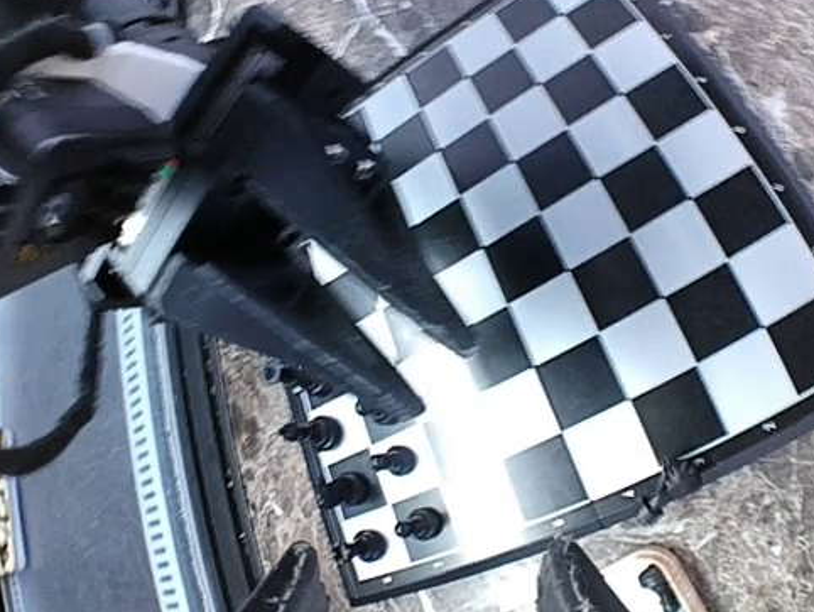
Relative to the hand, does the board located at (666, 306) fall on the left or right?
right

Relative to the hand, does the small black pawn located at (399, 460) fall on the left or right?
left

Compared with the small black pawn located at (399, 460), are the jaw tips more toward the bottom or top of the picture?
bottom

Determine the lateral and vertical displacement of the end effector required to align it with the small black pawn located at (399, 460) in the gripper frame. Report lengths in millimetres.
16 to the left / 108 down

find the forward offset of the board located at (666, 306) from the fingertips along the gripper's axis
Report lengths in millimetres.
138

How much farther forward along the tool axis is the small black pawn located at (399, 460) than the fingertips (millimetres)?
141

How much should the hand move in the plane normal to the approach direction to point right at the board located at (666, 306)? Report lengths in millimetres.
97 to the right / 22 down

